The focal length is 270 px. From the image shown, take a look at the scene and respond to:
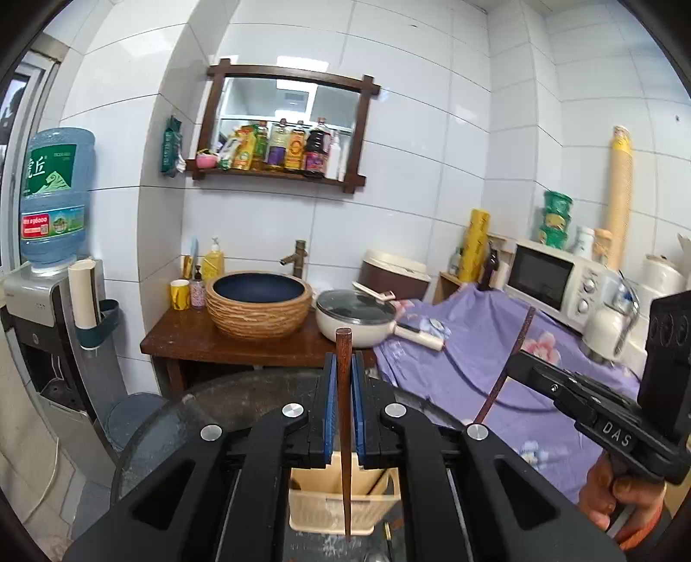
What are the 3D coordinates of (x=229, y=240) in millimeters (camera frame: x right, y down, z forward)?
(-500, -219, 1061)

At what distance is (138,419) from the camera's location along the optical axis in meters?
0.616

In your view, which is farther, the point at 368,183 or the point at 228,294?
the point at 368,183

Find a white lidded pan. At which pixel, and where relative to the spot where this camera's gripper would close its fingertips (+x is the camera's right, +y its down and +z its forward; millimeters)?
[359,318], offset (44, 52, 700)

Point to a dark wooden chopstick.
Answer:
(344, 432)

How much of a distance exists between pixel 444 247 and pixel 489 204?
35.4 cm

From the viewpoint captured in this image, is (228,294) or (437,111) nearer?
(228,294)

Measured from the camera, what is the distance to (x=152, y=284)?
2.456 ft

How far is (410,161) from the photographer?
113.1 centimetres

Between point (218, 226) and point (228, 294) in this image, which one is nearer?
point (228, 294)

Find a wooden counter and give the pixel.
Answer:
(190,337)

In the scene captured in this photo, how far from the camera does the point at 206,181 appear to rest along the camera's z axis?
3.124ft

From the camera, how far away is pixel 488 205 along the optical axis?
1220 millimetres

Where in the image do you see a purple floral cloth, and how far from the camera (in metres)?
(475,359), 0.837 metres

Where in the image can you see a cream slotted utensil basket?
(341, 506)

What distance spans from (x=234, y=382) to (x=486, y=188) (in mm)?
1463

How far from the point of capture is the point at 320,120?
899 mm

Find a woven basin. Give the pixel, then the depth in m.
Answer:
(259,305), 0.749 m

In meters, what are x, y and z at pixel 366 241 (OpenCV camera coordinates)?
(0.099, -0.228, 1.211)

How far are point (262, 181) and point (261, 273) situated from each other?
0.393 meters

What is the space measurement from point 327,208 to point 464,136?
0.855 metres

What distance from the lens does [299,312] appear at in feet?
2.761

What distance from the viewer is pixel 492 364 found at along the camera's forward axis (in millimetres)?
811
